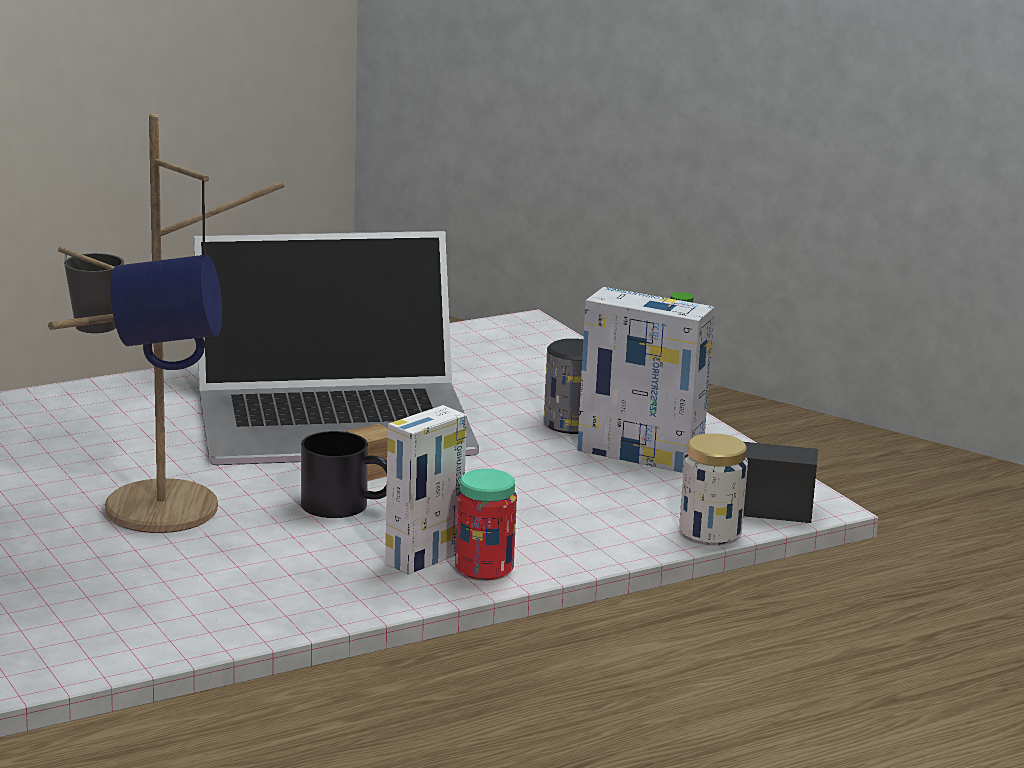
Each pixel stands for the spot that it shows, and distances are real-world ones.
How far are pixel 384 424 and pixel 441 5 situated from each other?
3.102 metres

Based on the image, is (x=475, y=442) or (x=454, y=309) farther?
(x=454, y=309)

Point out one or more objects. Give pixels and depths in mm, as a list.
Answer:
- block (780, 482): 2658 mm
- cup (91, 289): 2535 mm

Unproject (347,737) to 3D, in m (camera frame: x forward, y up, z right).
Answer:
(3.959, -0.636, -0.296)

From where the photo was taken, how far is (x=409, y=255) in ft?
9.951

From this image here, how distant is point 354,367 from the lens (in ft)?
9.857

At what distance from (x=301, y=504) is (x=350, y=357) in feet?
1.296

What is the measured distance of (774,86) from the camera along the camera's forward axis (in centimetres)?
532.8

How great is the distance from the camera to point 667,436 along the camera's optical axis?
2.790 meters

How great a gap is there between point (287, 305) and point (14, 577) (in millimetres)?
679

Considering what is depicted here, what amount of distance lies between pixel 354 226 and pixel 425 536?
3.743 metres

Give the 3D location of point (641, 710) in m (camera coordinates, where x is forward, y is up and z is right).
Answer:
(4.091, -0.607, 0.241)

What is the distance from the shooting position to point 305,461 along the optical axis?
8.604 feet

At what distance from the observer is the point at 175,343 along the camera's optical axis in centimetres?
562.7

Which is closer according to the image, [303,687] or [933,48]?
[303,687]

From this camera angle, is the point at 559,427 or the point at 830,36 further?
the point at 830,36

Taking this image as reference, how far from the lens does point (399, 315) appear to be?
9.916 ft

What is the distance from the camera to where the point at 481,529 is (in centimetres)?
246.3
